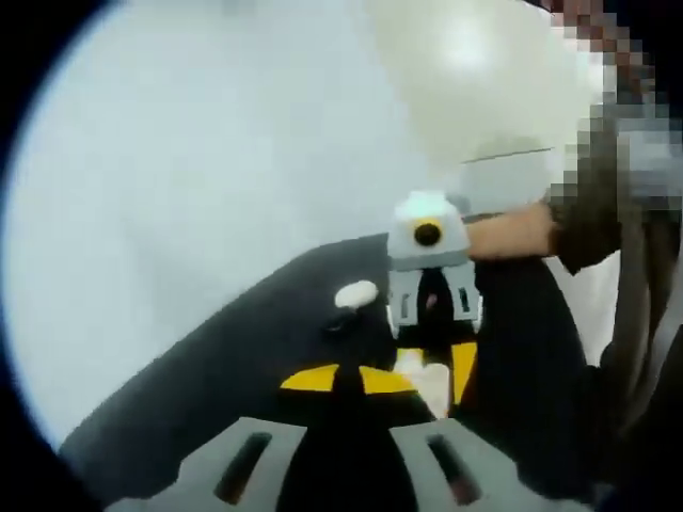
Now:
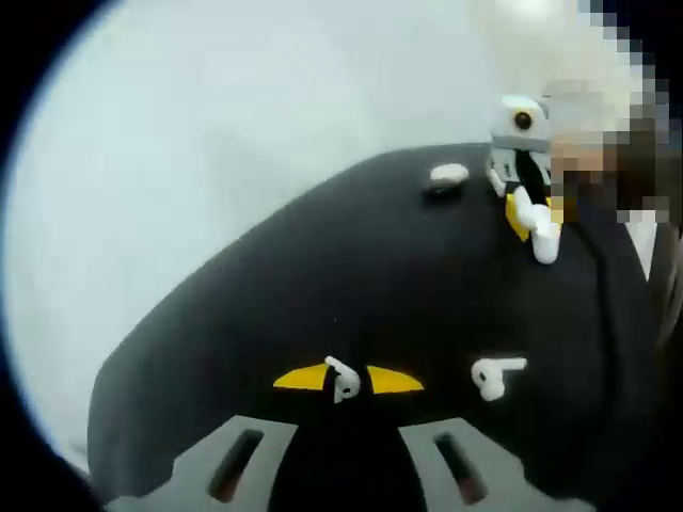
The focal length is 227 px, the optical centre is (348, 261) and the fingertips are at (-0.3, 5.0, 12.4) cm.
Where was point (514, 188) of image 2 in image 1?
[407, 332]
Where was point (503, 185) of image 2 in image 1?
[396, 330]
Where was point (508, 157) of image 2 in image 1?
[411, 283]
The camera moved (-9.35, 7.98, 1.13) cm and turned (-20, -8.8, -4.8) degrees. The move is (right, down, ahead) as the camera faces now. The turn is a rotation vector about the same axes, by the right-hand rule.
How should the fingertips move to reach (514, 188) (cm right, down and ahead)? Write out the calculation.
Same point in image 1: (407, 332)
Lens distortion: too large to triangulate
Depth ~ 18.0 cm
Right of the camera ~ 17.5 cm
Down from the camera ~ -7.7 cm
From the fingertips = (right, down, depth) - fingertips = (17.5, -7.7, 18.0) - (-0.3, 5.0, 12.4) = (17.8, -12.7, 5.6) cm
Between the fingers? no
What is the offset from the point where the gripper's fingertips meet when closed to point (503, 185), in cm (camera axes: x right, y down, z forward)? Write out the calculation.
Same point in image 1: (396, 330)
Lens distortion: too large to triangulate
Depth ~ 19.2 cm
Right of the camera ~ 16.8 cm
Down from the camera ~ -8.3 cm
From the fingertips = (right, down, depth) - fingertips = (16.8, -8.3, 19.2) - (-0.3, 5.0, 12.4) = (17.1, -13.3, 6.8) cm
Between the fingers? no
